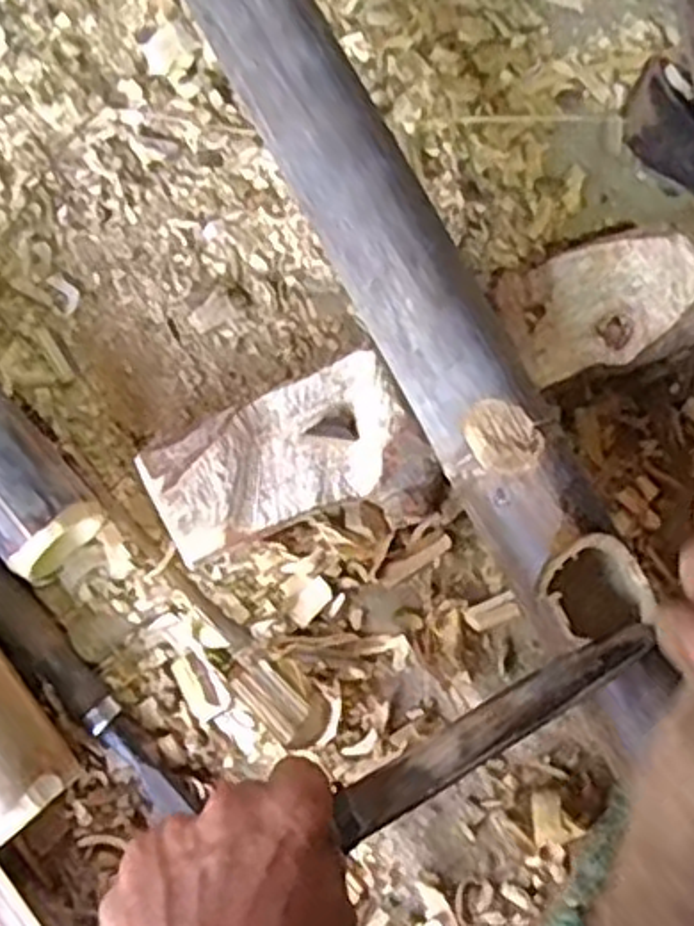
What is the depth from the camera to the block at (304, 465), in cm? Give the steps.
Edge pixels: (162, 522), (408, 411)
True size across the view ≈ 14.4 cm
Apparent size = √((408 − 162)² + (522 − 411)²) = 270 px
Focal length ≈ 1000 px
Depth = focal length × true size / apparent size = 1000 × 14.4 / 270 = 53.3 cm
